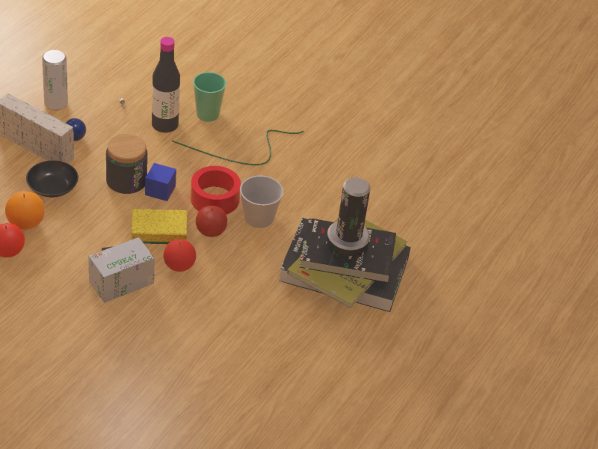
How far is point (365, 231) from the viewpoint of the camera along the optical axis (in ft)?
9.144

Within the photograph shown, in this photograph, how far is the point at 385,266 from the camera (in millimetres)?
2773

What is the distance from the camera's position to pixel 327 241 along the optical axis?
2.780 meters

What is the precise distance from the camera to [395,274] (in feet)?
9.208

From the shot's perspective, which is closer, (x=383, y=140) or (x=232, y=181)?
(x=232, y=181)

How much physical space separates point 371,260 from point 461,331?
0.745 ft

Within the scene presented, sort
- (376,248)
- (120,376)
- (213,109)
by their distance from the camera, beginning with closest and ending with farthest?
(120,376)
(376,248)
(213,109)

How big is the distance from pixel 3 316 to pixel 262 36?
106.7 centimetres

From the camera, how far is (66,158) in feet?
9.795

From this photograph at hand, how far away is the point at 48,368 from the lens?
2601 mm

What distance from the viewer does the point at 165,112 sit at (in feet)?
10.056

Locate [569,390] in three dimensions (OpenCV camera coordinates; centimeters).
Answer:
(51.9, 31.7, 267.6)

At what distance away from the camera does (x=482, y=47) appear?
11.284 feet

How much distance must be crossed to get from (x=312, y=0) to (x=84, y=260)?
1062mm

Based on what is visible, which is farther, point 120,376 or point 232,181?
point 232,181

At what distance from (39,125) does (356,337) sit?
2.681 ft

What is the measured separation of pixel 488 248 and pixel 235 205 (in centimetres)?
54.1

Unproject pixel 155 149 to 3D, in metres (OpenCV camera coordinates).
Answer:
(-0.314, -0.165, 3.064)

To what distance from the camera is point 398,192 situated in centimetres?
303.4

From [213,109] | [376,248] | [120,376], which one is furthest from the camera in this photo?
[213,109]

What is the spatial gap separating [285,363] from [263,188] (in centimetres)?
43.7

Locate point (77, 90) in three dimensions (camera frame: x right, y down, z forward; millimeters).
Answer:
(-505, -304, 3182)
